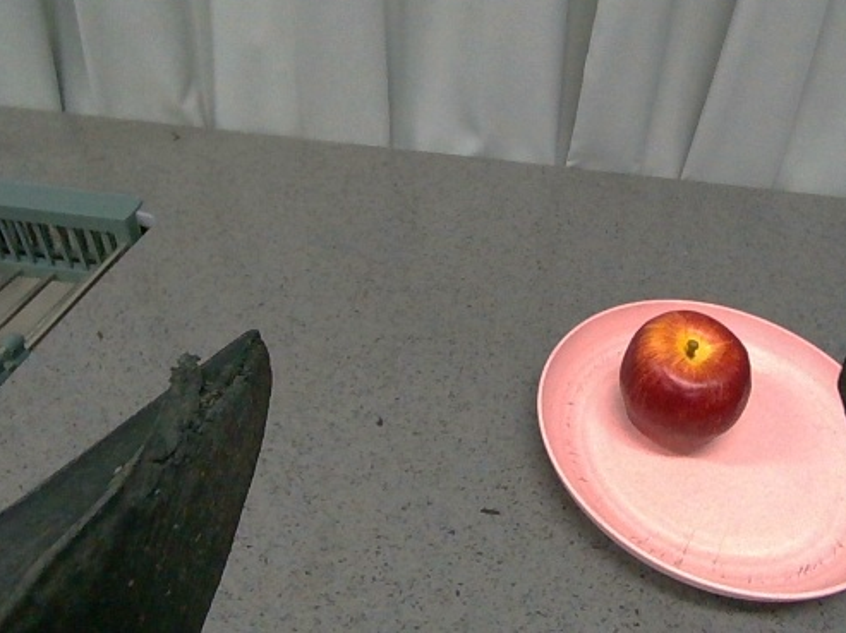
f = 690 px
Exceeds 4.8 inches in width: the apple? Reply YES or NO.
NO
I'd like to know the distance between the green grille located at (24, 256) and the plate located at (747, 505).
~26.1 inches
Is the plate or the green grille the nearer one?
The closer one is the plate.
